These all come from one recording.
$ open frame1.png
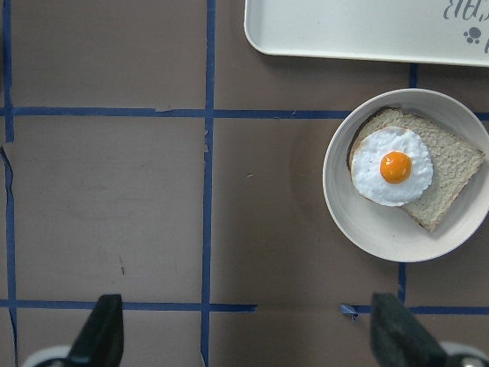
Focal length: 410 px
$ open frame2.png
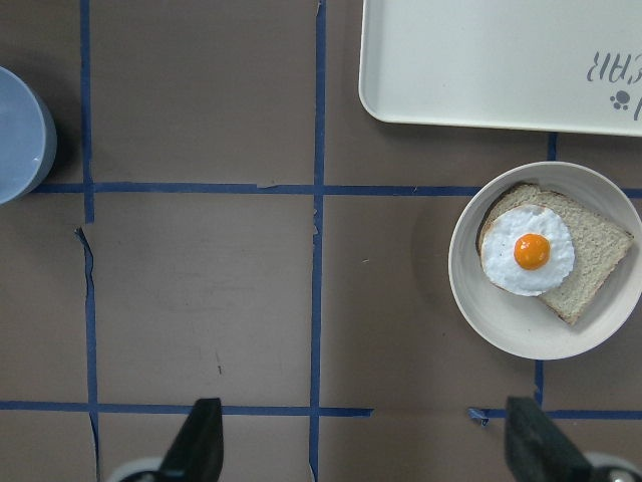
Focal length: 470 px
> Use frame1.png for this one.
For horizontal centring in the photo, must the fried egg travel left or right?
left
